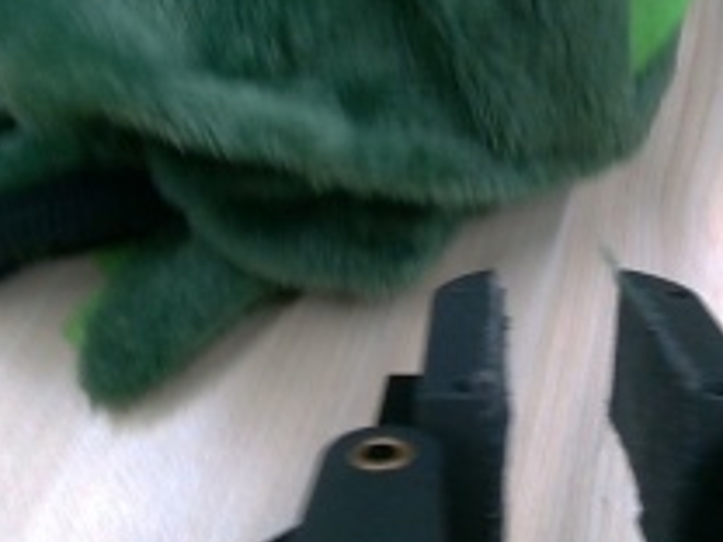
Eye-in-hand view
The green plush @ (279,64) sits 14.1 centimetres from the camera.
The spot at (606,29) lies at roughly 12.9 centimetres from the camera.
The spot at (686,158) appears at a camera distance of 18.0 centimetres.
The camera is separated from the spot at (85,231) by 16.4 centimetres.
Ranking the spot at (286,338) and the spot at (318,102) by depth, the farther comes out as the spot at (286,338).
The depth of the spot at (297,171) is 14.5 centimetres.
